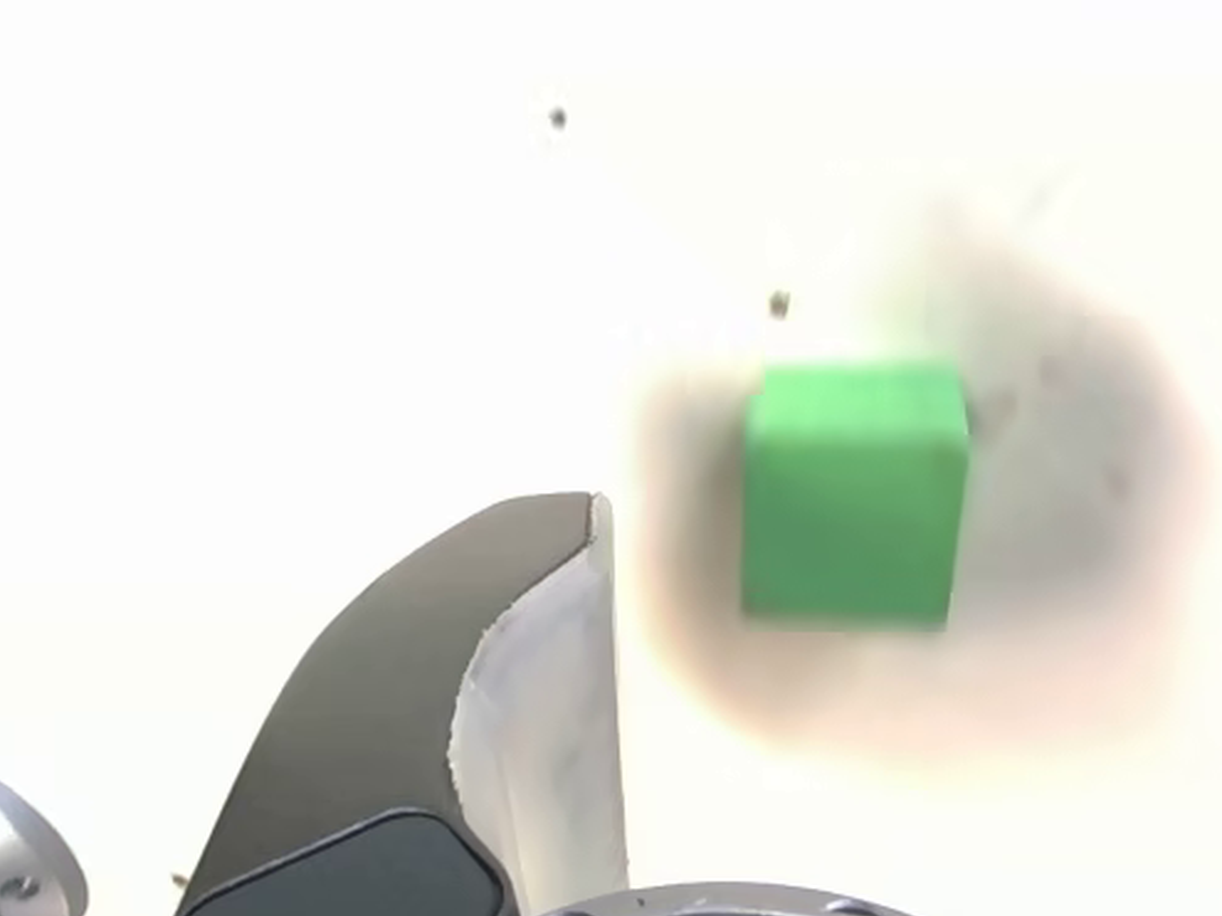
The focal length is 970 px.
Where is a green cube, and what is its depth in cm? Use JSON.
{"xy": [857, 450], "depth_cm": 17.1}
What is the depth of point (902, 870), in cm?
27.2
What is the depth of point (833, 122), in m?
0.180
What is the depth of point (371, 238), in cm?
21.4
